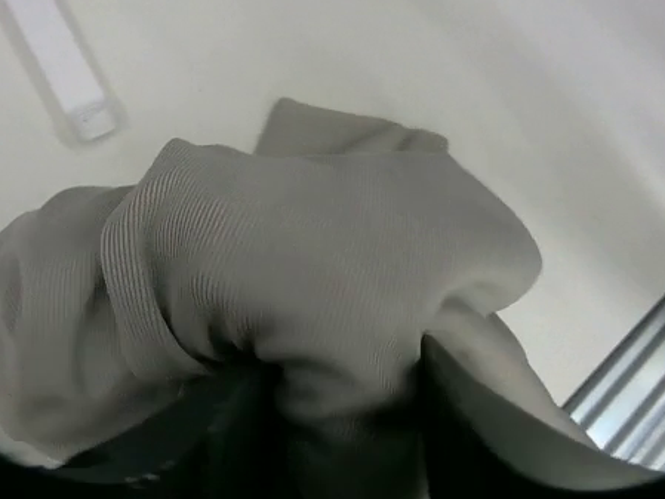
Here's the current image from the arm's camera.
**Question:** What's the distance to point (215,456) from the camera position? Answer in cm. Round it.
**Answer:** 8 cm.

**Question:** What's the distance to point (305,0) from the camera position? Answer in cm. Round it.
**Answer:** 46 cm.

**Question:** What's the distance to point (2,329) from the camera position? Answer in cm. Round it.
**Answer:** 14 cm.

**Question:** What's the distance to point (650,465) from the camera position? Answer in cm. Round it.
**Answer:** 46 cm.

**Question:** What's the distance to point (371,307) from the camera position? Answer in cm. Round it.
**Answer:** 13 cm.

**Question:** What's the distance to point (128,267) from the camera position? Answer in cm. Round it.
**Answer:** 13 cm.

